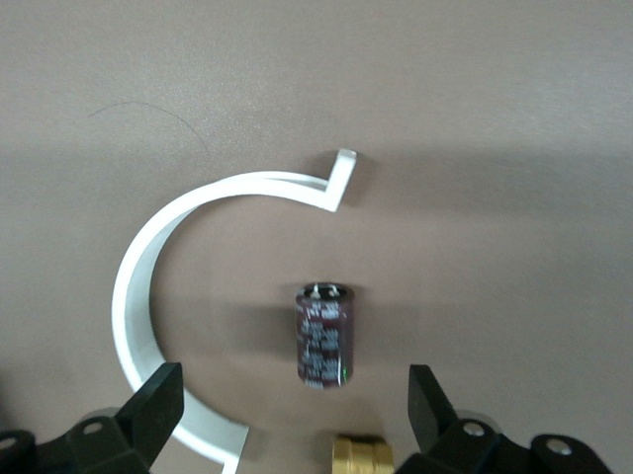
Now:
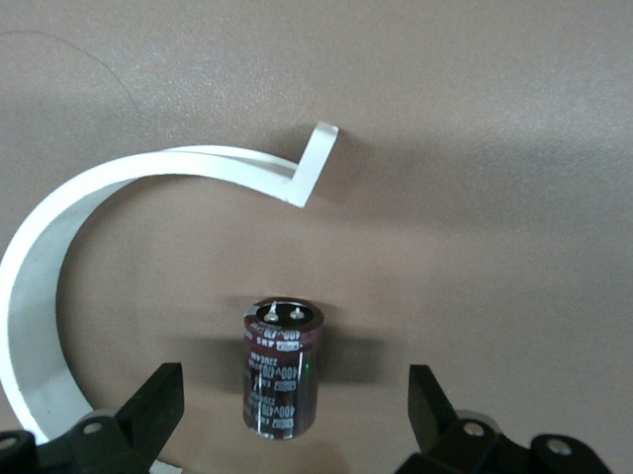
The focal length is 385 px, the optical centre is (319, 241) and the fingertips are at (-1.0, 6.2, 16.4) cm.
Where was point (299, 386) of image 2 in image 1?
[340, 346]
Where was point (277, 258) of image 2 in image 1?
[315, 251]
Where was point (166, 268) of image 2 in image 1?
[232, 266]
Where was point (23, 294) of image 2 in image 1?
[132, 293]
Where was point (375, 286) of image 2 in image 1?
[393, 268]
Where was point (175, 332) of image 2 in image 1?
[240, 315]
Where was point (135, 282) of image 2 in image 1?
[208, 279]
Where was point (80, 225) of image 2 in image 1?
[166, 238]
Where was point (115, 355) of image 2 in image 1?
[194, 336]
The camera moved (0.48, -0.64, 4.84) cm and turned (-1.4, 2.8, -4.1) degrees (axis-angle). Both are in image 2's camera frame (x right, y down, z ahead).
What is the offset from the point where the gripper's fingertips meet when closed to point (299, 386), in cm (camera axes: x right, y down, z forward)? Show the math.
In image 1: (340, 346)
Lens distortion: small
Corrected for the turn = (340, 346) rotated by (1.4, -2.8, 4.1) degrees = (314, 336)
Shift in y = 336 - 386 = -50 px
Pixels from centre = 336 - 241 = 95 px
Depth = (focal length · move down - pixels from centre · move ahead) / shift = (385 · (-0.64) - 95 · 4.84) / (-50) = (-246.4 - 459.8) / (-50) = -706.2 / (-50) = 14.1 cm
Right of the camera = (x - centre x) · depth / focal length = (299 - 319) · 14.1 / 385 = -0.7 cm
Down from the camera = (y - centre y) · depth / focal length = (386 - 241) · 14.1 / 385 = 5.3 cm
From the fingertips = (right, down, depth) - fingertips = (-0.7, 5.3, 14.1) - (-1.0, 6.2, 16.4) = (0.3, -0.9, -2.3) cm
Between the fingers? maybe
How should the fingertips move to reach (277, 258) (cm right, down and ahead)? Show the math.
In image 1: (315, 251)
Lens distortion: small
Corrected for the turn = (315, 251) rotated by (1.4, -2.8, 4.1) degrees = (296, 241)
Shift in x = 296 - 277 = 19 px
Pixels from centre = 296 - 319 = -23 px
Depth = (focal length · move right - pixels from centre · move ahead) / shift = (385 · 0.48 - (-23) · 4.84) / 19 = (184.8 - (-111.32)) / 19 = 296.12 / 19 = 15.6 cm
Right of the camera = (x - centre x) · depth / focal length = (277 - 319) · 15.6 / 385 = -1.7 cm
Down from the camera = (y - centre y) · depth / focal length = (258 - 241) · 15.6 / 385 = 0.7 cm
From the fingertips = (right, down, depth) - fingertips = (-1.7, 0.7, 15.6) - (-1.0, 6.2, 16.4) = (-0.7, -5.5, -0.8) cm
Between the fingers? no
